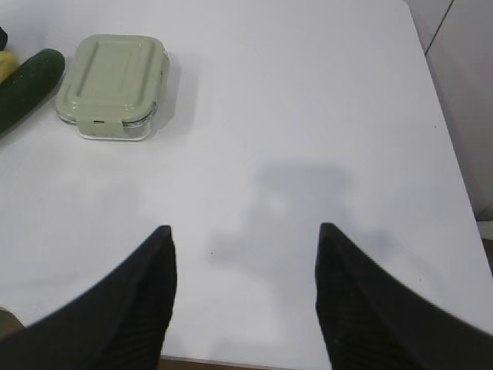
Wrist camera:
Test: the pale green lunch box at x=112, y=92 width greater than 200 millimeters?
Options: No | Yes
No

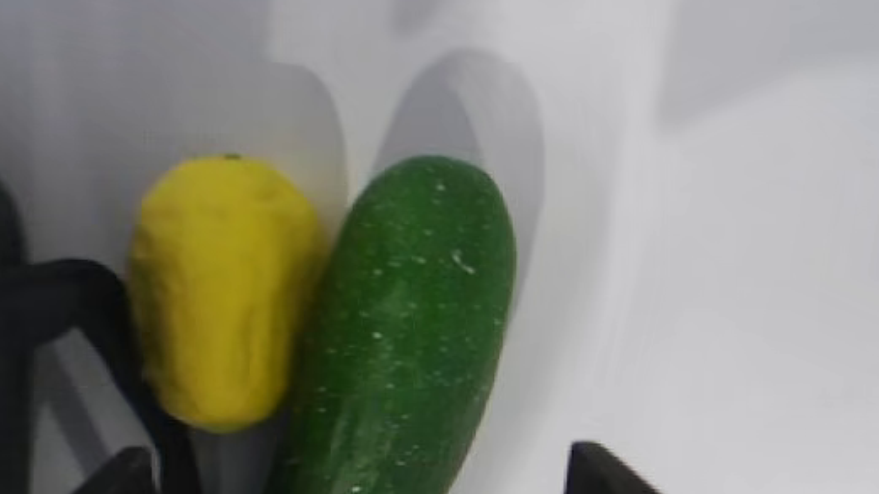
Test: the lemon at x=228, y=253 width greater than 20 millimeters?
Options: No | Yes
Yes

